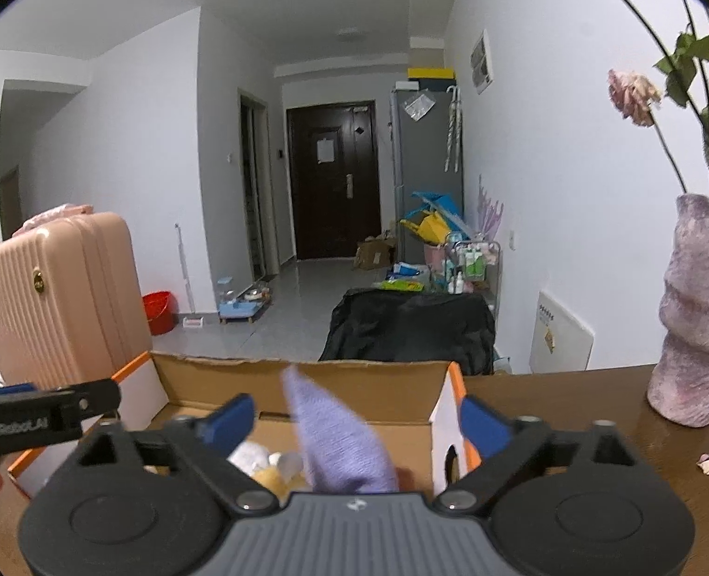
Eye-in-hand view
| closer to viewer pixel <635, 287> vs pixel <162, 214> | pixel <635, 287> |
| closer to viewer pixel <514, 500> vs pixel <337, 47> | pixel <514, 500> |
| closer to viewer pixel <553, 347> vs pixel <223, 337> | pixel <553, 347> |
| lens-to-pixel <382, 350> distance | 41.4 inches |
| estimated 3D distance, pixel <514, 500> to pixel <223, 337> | 103.8 inches |
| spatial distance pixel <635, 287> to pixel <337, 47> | 157.8 inches |
